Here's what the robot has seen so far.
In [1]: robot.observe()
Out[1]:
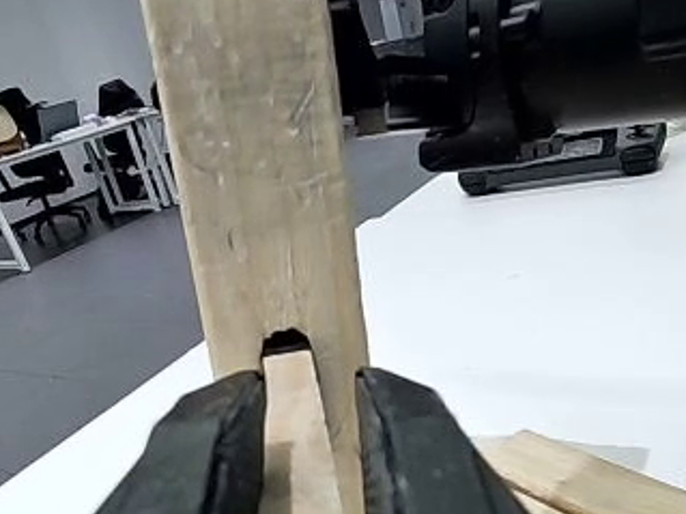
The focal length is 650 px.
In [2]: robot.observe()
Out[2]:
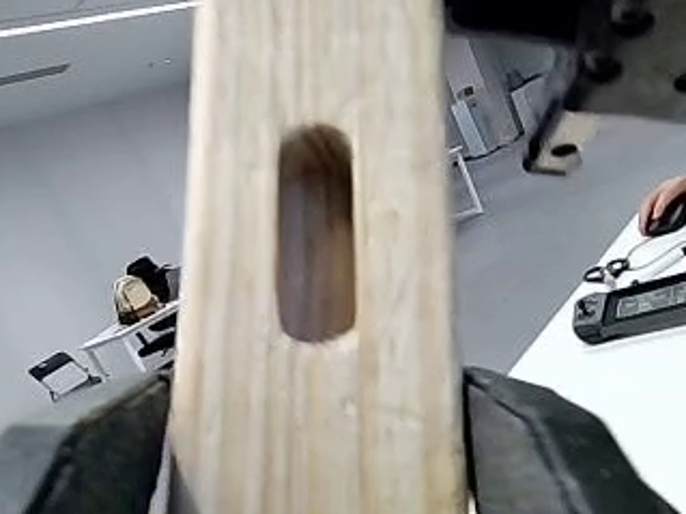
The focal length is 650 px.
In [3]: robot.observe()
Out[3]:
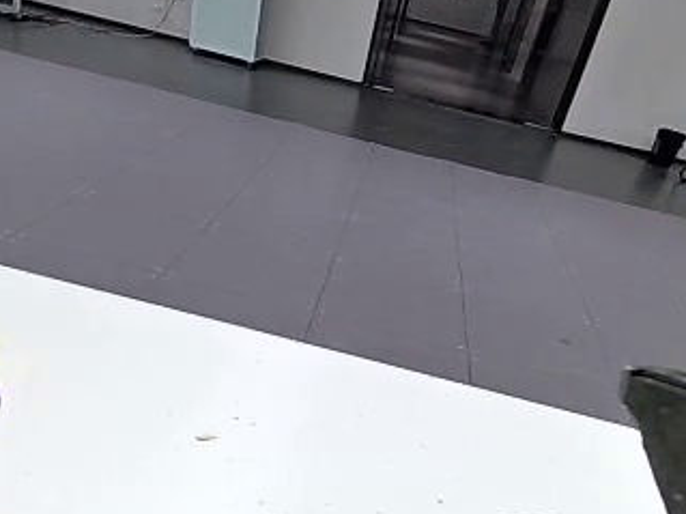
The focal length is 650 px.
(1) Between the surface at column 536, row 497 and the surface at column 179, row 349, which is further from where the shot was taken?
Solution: The surface at column 179, row 349.
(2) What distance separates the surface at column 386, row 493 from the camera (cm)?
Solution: 33.3 centimetres.
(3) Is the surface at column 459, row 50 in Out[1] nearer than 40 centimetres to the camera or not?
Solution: Yes.
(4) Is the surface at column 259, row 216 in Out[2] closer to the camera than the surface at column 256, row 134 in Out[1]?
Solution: Yes.
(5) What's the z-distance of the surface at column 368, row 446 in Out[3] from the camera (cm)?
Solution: 36.9 centimetres.
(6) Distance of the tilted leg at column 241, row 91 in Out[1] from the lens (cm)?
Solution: 12.8 centimetres.
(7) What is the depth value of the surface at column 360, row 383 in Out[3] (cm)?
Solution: 43.2 centimetres.
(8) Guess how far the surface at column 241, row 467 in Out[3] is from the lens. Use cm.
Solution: 33.1 centimetres.
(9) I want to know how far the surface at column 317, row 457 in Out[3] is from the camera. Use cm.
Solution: 35.0 centimetres.
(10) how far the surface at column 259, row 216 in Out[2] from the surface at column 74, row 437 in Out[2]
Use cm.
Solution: 4.1 centimetres.
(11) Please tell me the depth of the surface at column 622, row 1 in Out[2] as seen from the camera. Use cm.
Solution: 11.8 centimetres.
